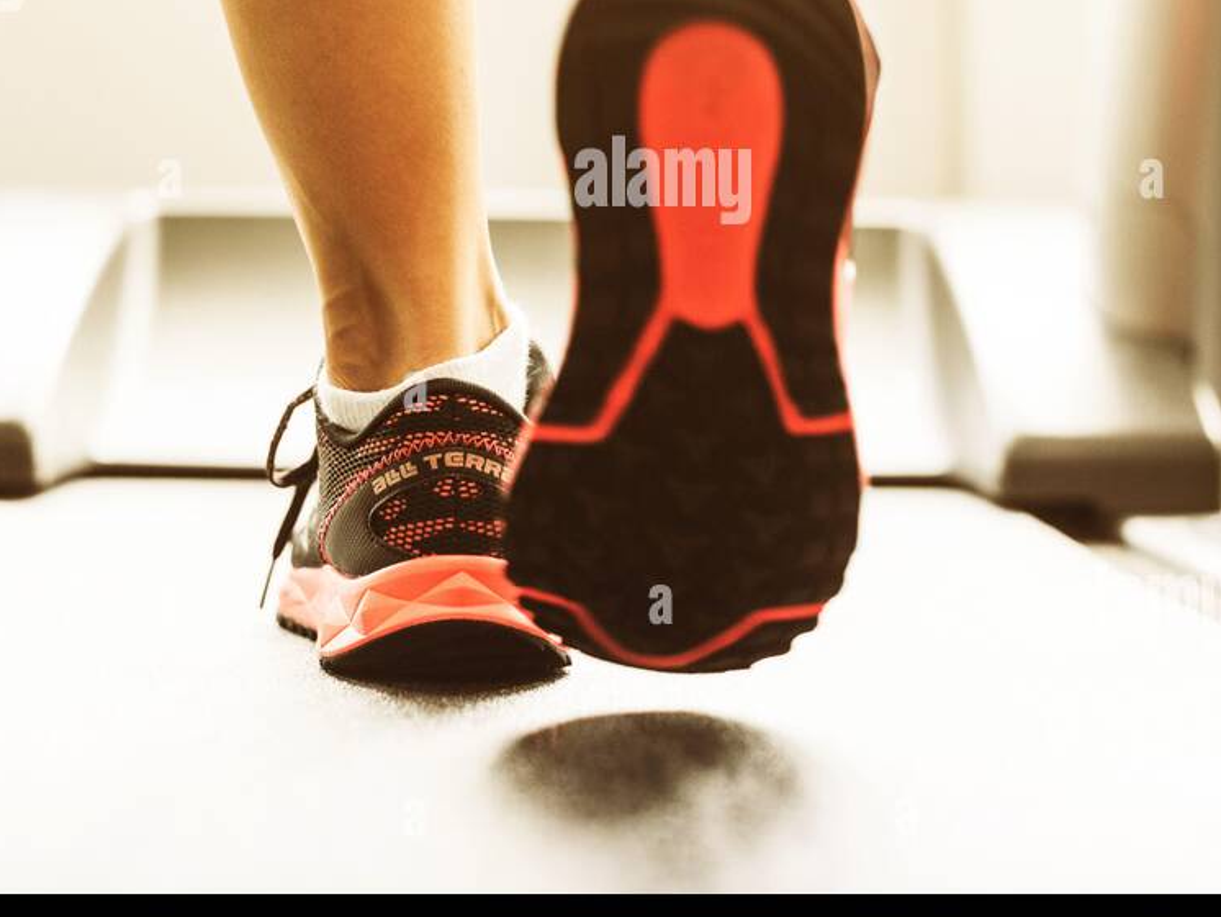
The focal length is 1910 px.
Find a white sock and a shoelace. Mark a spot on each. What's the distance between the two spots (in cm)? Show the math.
White sock: at (470, 367), depth ≈ 67.5 cm
Shoelace: at (292, 482), depth ≈ 75.1 cm
Gap across the image ≈ 9.2 cm
Depth gap = 75.1 − 67.5 = 7.6 cm
Distance = √(gap across the image² + depth gap²) = √(9.2² + 7.6²) = 11.9 cm
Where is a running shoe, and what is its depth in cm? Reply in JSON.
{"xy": [699, 280], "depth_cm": 52.9}
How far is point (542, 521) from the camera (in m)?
0.532
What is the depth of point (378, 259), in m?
0.667
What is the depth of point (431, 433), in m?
0.662
